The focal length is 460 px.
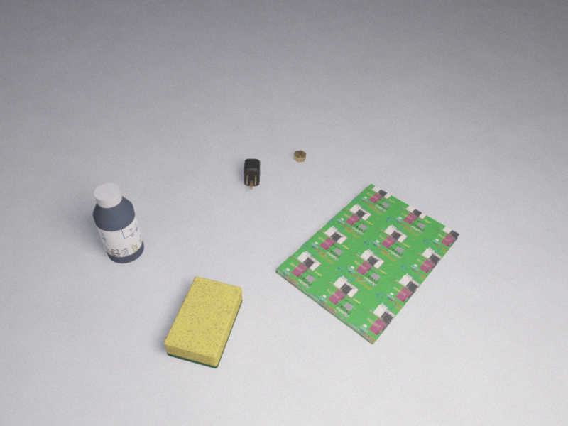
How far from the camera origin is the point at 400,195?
2.414ft

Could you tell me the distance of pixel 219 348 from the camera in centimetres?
51.1

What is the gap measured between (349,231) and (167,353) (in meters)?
0.301

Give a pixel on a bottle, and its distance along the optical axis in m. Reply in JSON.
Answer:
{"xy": [117, 224], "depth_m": 0.565}

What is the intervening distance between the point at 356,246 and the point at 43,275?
16.65 inches

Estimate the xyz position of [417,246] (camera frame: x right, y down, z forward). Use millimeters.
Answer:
(190, 47, 653)

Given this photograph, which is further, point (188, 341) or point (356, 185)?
point (356, 185)

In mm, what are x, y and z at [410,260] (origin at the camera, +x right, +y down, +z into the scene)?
(175, 66, 634)

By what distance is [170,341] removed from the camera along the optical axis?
1.680 ft

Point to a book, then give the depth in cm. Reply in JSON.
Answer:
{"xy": [368, 260], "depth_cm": 63.0}

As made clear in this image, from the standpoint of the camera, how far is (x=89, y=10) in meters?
1.134

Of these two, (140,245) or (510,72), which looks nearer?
(140,245)

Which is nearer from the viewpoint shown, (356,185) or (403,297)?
(403,297)

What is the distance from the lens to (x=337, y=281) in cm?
60.5

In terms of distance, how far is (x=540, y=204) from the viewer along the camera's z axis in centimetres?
73.8

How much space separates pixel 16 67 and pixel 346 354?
87.4 centimetres

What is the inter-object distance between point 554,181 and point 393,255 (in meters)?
0.355

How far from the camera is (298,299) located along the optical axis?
594mm

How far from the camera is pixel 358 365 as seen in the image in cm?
53.7

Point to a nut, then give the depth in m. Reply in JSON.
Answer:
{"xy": [299, 156], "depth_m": 0.774}

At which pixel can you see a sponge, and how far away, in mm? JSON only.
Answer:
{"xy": [204, 322], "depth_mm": 530}
